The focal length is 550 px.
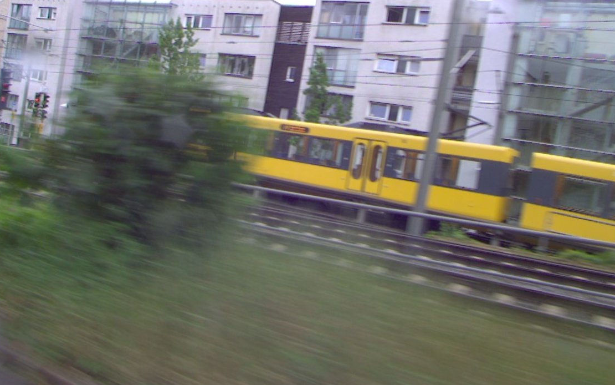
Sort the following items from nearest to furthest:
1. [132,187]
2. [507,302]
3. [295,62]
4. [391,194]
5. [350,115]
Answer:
[132,187] → [507,302] → [391,194] → [350,115] → [295,62]

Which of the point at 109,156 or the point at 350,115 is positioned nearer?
the point at 109,156

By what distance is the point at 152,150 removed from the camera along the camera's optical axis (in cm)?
386

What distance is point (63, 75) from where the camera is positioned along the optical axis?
4698 cm

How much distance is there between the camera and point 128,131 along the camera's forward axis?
3956 millimetres

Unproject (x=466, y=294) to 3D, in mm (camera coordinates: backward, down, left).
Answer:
(-8093, 1415, -2297)

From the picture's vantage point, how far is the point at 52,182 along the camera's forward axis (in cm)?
429

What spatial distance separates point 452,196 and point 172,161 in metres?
17.4

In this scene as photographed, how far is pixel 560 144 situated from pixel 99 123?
25.8 metres

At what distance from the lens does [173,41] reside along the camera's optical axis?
39874 millimetres

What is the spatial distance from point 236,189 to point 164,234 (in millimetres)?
679

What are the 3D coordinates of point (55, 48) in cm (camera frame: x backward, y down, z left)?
(-4689, -1213, 2218)

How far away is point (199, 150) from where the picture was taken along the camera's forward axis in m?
4.38

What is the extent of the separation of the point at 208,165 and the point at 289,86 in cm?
3260

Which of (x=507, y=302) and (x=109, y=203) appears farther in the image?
(x=507, y=302)

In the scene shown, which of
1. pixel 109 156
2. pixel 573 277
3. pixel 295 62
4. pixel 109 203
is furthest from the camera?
pixel 295 62

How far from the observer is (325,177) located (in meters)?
22.9

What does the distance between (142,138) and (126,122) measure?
0.86ft

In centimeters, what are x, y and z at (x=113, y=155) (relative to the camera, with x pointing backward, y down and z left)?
(-396, -26, 142)

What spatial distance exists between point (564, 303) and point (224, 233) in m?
5.80

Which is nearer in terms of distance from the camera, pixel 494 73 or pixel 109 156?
pixel 109 156

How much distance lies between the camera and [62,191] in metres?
4.17

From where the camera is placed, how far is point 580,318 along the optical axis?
749cm
